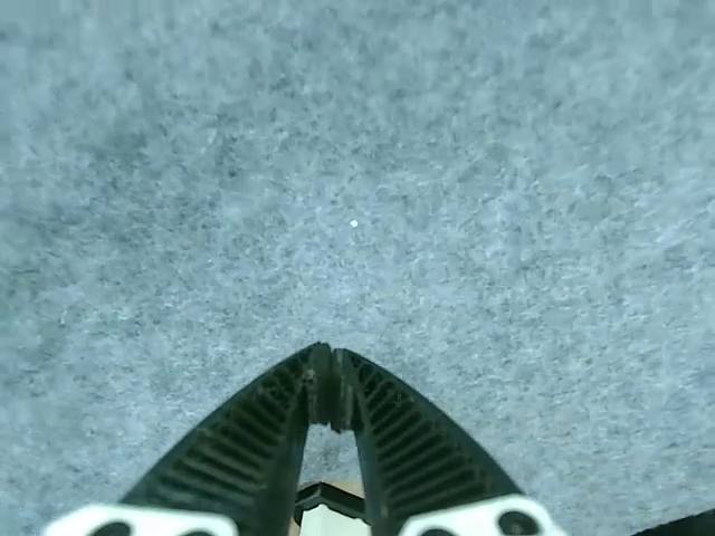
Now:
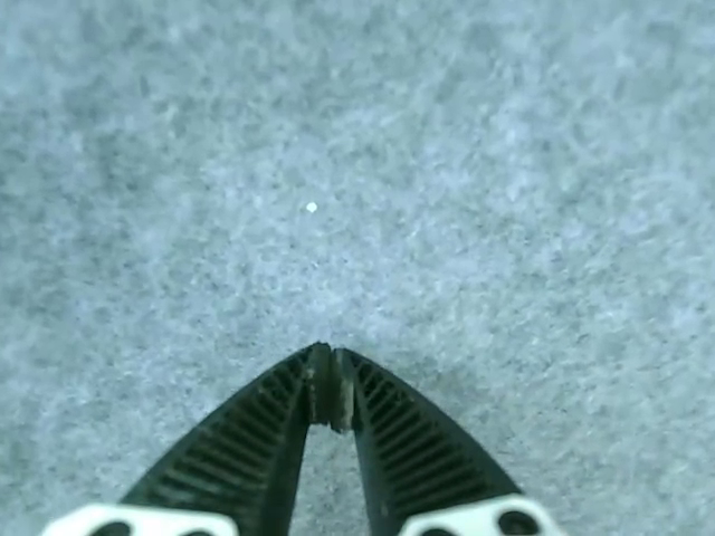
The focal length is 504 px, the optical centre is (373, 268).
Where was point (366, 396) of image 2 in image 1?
on the gripper
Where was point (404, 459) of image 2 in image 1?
on the gripper
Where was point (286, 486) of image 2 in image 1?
on the gripper
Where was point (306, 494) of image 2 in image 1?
hidden
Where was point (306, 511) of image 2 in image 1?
hidden
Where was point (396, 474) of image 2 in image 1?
on the gripper
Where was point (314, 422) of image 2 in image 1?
on the gripper
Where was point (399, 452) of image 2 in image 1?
on the gripper
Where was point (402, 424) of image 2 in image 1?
on the gripper
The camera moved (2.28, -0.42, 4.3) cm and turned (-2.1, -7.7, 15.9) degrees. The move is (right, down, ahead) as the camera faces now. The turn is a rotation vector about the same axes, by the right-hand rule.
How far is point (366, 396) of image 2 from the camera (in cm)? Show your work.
In image 1: it moves with the camera, so can't triangulate
Estimated depth ≈ 10.9 cm
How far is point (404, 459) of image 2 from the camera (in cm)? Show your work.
In image 1: it moves with the camera, so can't triangulate
Estimated depth ≈ 9.1 cm
